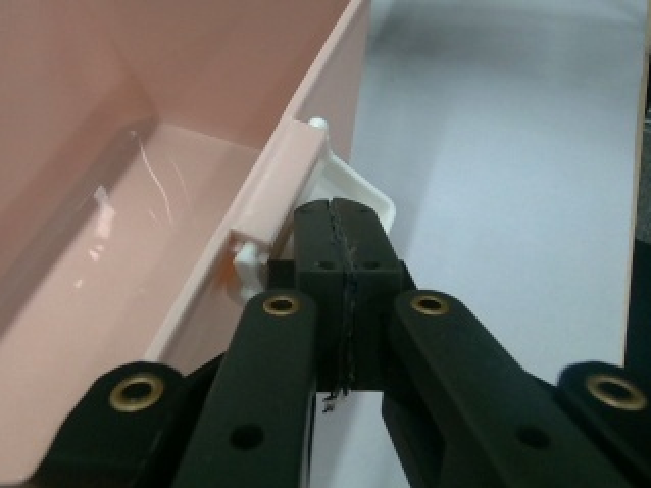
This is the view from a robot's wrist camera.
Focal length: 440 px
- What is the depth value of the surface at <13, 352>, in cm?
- Roughly 19.7 cm.
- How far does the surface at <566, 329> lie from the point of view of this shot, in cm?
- 21.2 cm or so.
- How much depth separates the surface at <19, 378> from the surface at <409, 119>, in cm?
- 8.6 cm.
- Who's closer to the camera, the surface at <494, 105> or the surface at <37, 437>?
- That's the surface at <37, 437>.
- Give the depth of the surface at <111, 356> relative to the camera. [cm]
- Its depth is about 19.7 cm.
